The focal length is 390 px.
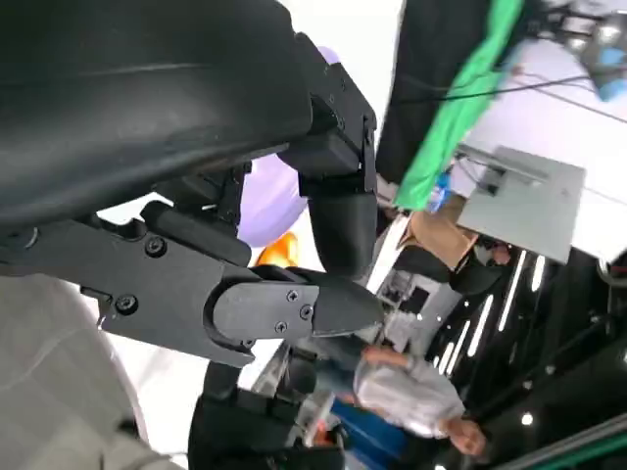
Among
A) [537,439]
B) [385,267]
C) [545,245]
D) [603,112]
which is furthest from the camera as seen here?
[537,439]

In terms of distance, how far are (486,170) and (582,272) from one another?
3.612 metres

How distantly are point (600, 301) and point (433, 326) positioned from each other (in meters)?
2.530

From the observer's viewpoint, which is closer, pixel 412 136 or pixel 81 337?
pixel 412 136

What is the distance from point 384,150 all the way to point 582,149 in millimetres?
1593

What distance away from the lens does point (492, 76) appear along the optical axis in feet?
3.553

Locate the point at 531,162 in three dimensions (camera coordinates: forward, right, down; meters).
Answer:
(1.495, 0.830, -0.292)

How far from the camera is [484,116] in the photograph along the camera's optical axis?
6.919 feet

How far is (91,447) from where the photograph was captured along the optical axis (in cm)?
159.5

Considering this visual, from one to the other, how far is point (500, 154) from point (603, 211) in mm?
1056

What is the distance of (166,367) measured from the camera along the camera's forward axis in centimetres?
38.2

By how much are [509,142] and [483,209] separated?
3.324ft

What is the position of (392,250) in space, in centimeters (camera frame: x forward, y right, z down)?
(135.8, 25.8, 4.9)

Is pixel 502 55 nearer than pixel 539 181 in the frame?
Yes

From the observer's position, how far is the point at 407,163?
0.938 meters

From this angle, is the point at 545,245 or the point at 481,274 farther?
the point at 481,274

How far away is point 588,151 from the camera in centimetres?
195.5

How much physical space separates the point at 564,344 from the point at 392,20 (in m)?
4.304

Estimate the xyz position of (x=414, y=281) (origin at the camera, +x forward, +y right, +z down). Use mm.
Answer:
(5460, 1358, 640)

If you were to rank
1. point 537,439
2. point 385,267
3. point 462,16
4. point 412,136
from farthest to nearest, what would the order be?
point 537,439
point 385,267
point 412,136
point 462,16

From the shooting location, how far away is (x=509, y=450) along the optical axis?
3.896 meters

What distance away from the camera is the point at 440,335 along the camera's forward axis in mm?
5912

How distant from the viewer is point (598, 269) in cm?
402.6
